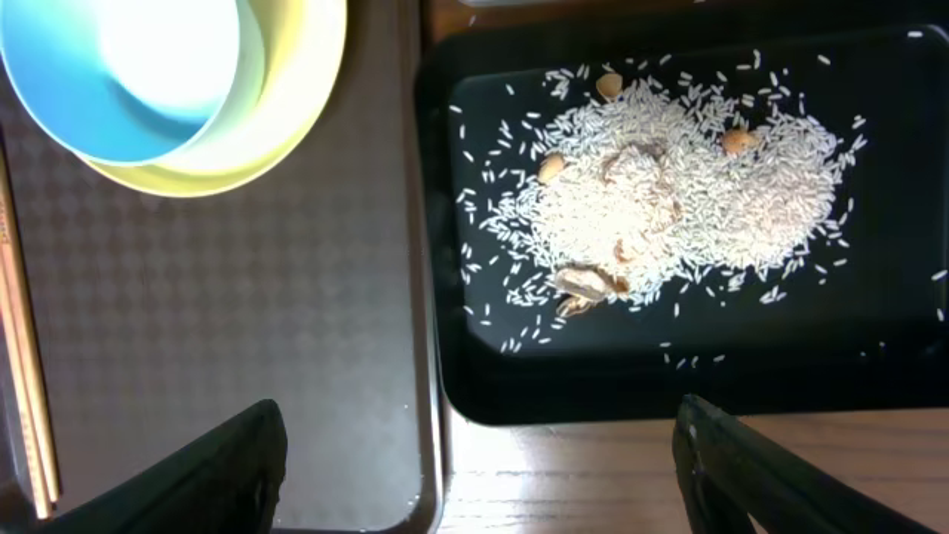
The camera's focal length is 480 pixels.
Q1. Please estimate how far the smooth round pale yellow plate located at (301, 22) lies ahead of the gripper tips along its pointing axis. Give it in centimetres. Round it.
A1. About 21 centimetres.

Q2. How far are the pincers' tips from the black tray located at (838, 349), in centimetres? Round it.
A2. It measures 25 centimetres.

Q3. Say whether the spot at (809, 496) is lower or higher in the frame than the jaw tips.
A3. The spot at (809, 496) is lower in the frame.

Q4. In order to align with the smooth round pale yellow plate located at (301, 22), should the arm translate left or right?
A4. That's left.

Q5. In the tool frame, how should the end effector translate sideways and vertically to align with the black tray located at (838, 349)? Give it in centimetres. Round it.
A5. Move 20 centimetres right and 7 centimetres down.

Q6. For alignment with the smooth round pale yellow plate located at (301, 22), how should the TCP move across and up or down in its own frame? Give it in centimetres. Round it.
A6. Go 9 centimetres left and 8 centimetres up.

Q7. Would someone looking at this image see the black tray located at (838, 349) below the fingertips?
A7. No.

